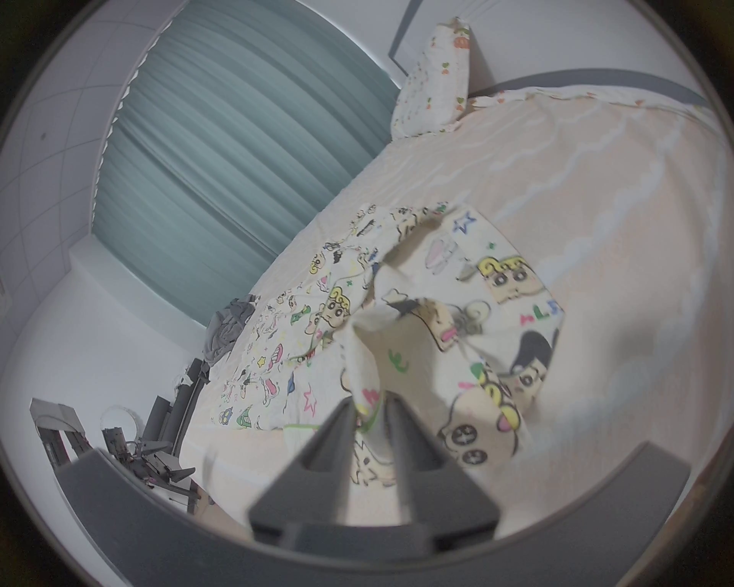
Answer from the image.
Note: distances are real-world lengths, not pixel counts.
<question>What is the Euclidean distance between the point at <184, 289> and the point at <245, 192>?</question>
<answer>145.0cm.</answer>
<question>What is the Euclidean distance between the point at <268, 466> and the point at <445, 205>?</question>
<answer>34.0cm.</answer>
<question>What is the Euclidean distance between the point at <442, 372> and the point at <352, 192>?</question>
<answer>82.5cm.</answer>
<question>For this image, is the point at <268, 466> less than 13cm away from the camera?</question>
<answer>No.</answer>
